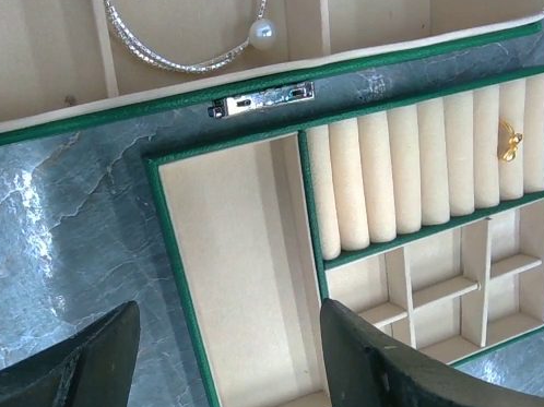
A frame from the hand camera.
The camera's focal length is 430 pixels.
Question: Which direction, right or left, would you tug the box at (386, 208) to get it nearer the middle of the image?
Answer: Left

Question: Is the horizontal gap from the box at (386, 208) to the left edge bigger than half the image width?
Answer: Yes

